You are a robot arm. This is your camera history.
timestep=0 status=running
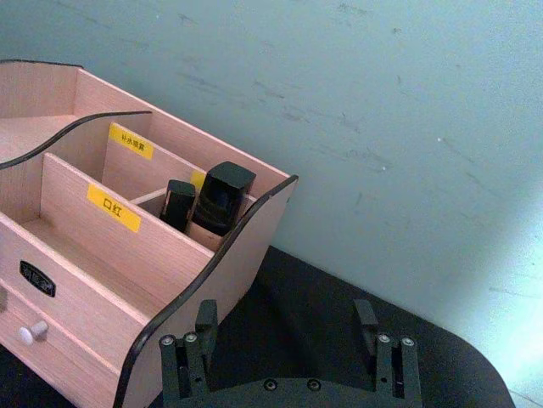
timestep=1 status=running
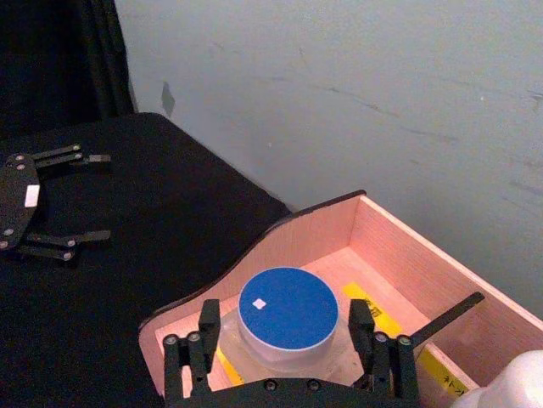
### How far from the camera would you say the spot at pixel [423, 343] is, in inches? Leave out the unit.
6.7

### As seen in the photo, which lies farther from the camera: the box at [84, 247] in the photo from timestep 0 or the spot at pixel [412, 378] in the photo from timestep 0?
box at [84, 247] in the photo from timestep 0

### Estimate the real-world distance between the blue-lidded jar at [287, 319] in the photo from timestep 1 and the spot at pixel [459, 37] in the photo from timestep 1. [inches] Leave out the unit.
9.1

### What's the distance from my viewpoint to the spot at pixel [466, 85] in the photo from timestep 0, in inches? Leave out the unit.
13.0

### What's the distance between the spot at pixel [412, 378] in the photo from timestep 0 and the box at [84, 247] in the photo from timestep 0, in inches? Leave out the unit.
9.7

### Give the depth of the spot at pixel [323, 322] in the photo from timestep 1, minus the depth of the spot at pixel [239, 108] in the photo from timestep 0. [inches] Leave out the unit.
-10.1

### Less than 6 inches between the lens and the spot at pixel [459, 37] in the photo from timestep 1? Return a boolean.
False

